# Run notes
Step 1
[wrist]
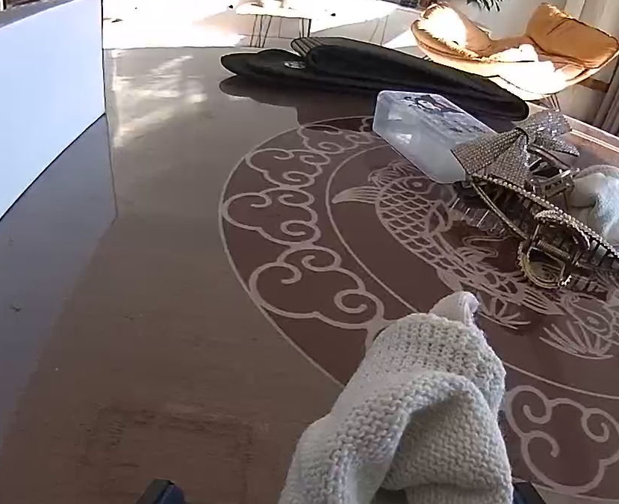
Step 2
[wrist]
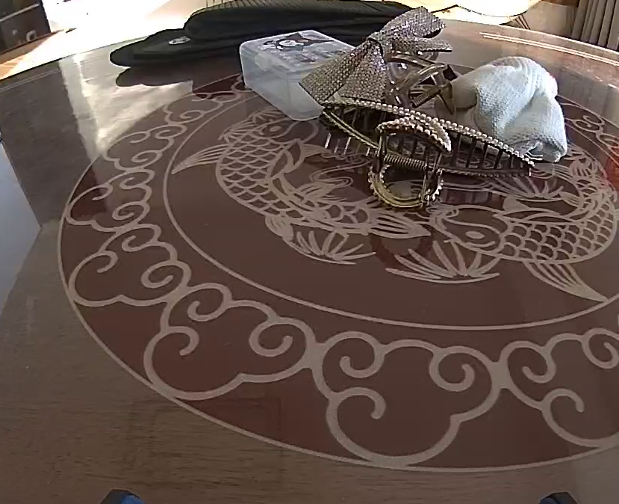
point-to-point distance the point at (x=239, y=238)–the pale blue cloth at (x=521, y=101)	165 mm
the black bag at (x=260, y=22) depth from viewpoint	379 mm
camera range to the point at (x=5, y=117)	368 mm
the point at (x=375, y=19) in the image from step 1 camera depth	2498 mm
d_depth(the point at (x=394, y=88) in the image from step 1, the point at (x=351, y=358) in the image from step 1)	249 mm
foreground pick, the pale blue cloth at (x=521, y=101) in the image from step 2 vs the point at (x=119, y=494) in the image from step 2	the point at (x=119, y=494) in the image from step 2
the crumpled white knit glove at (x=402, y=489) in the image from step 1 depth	83 mm
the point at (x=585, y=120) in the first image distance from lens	2383 mm
